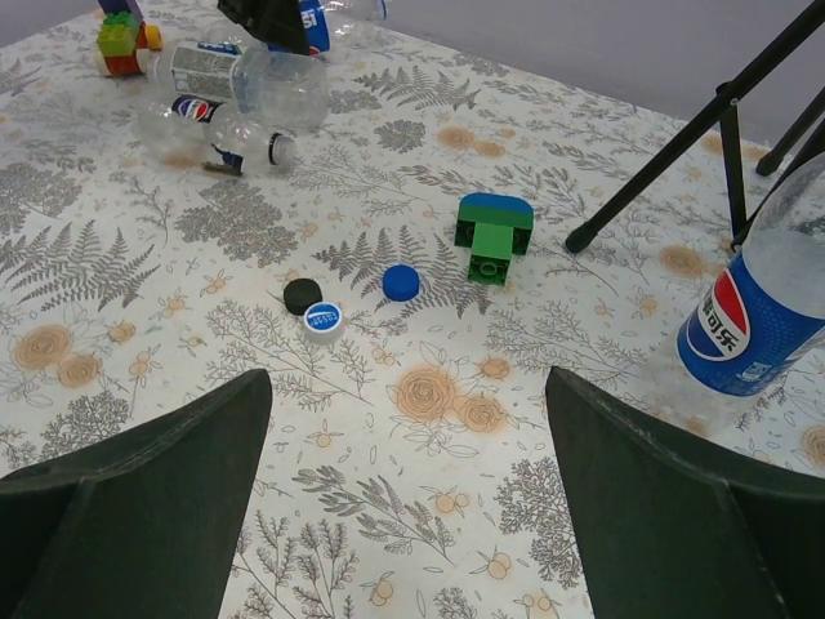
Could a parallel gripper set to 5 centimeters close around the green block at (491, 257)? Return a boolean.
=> true
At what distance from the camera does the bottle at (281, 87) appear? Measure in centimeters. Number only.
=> 52.8
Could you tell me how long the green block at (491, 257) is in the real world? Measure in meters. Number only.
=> 0.048
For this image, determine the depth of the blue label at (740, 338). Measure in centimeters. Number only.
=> 26.0
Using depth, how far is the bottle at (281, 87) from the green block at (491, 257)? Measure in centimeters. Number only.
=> 30.7
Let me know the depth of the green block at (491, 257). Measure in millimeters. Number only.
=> 399
